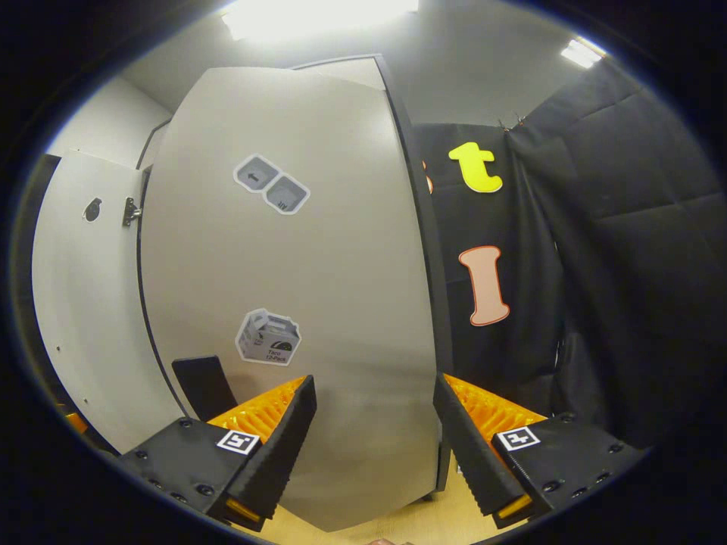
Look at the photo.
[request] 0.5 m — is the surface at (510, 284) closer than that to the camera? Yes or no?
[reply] no
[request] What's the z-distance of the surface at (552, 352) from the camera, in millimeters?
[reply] Looks like 696 mm.
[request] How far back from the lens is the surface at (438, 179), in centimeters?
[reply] I'd say 80.2 cm.
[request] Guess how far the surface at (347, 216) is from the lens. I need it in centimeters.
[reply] The camera is 23.0 cm from the surface at (347, 216).
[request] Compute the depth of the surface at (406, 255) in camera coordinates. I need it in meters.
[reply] The surface at (406, 255) sits about 0.237 m away.
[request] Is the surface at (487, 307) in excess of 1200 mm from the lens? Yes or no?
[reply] no
